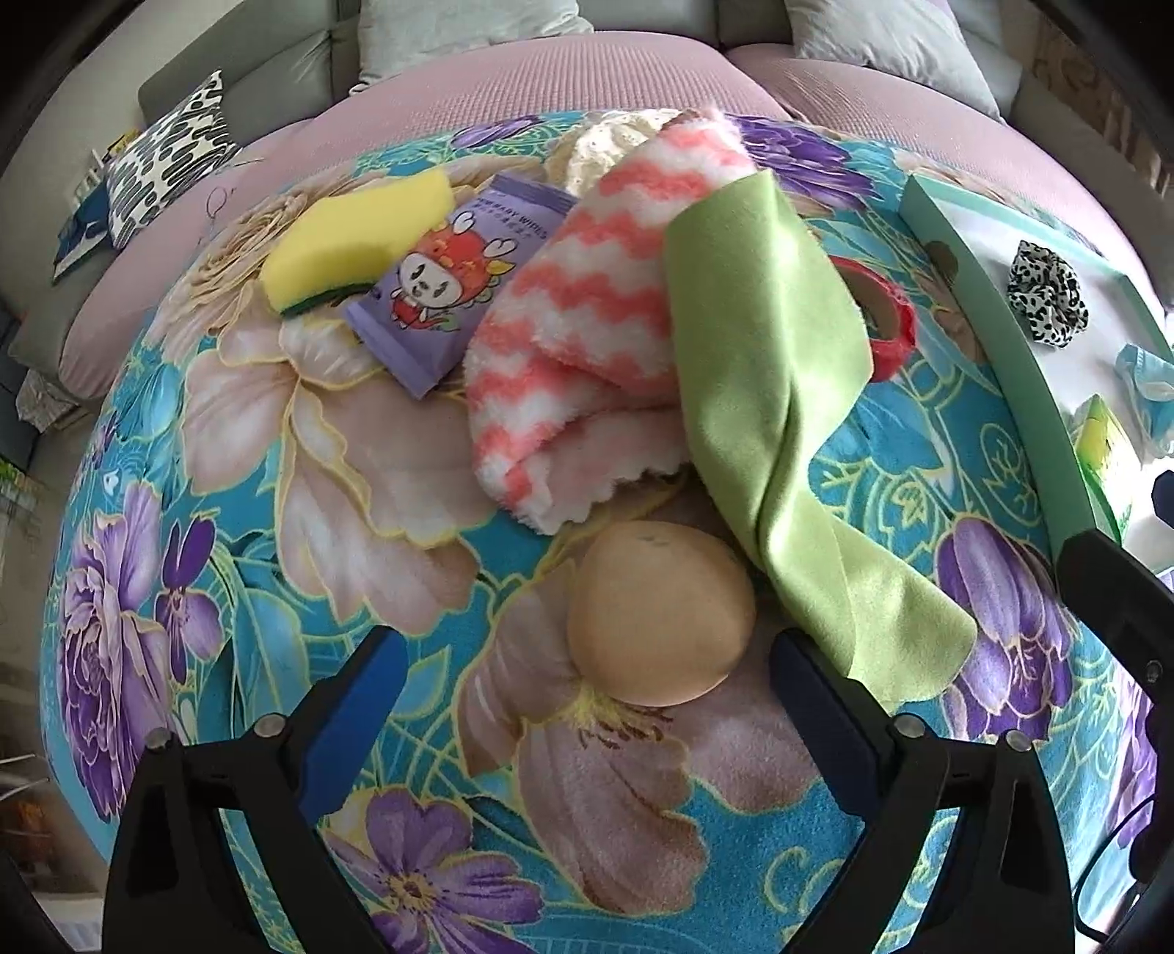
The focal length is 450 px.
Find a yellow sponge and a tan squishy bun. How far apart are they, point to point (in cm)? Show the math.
Yellow sponge: pixel (353, 235), depth ≈ 15.7 cm
Tan squishy bun: pixel (661, 610), depth ≈ 10.5 cm
Gap in the image plane ≈ 19.1 cm
Depth gap = 15.7 − 10.5 = 5.2 cm
Distance = √(gap in the image plane² + depth gap²) = √(19.1² + 5.2²) = 19.8 cm
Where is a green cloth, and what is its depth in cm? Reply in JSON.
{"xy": [764, 382], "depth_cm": 8.9}
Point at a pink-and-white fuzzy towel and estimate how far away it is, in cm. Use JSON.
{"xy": [588, 309], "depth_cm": 10.3}
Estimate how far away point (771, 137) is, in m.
0.209
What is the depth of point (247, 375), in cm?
17.4
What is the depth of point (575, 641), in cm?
11.2
